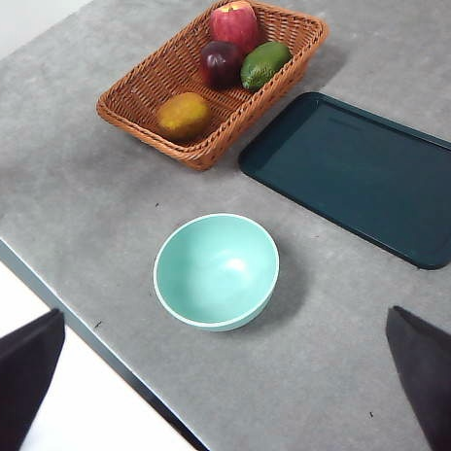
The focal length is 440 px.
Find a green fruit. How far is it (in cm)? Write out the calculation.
Pixel: (265, 64)
Edge pixels: (242, 83), (282, 43)
Apparent size = sqrt((282 - 242)^2 + (83 - 43)^2) = 57 px
Physical size ≈ 7.4 cm
Depth = focal length * physical size / apparent size = 440 * 7.4 / 57 = 57.1 cm
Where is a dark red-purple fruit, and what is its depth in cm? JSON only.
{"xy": [220, 63], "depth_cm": 58.1}
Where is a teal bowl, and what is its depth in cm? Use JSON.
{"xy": [216, 270], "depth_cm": 46.3}
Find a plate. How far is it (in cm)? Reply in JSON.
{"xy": [372, 175], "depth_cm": 50.3}
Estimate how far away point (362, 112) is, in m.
0.559
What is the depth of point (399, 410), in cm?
36.4
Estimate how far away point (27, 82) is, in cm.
73.5
